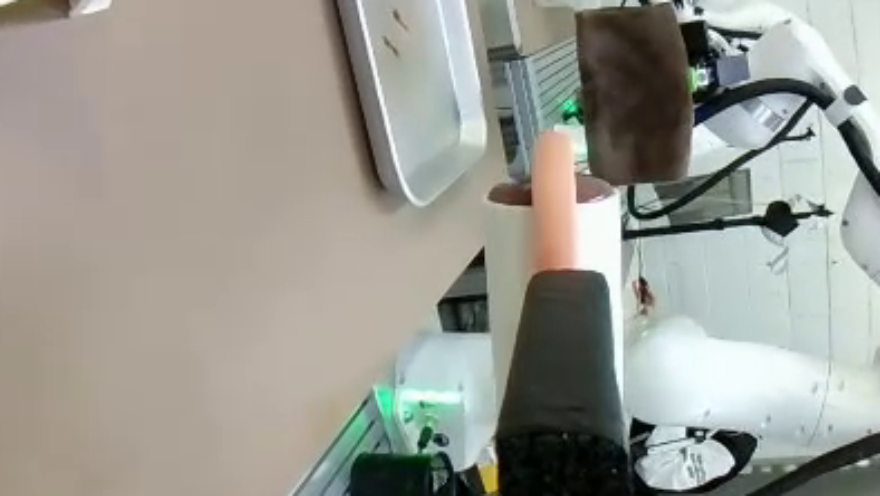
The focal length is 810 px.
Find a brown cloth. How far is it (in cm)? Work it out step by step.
Pixel: (628, 48)
Edge pixels: (628, 9), (644, 181)
Apparent size = sqrt((644 - 628)^2 + (181 - 9)^2) = 173 px
Physical size: about 16.0 cm
Depth = focal length * physical size / apparent size = 810 * 16.0 / 173 = 74.9 cm
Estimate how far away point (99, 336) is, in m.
0.373
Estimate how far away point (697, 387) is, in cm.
89.2
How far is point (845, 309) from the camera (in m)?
3.524
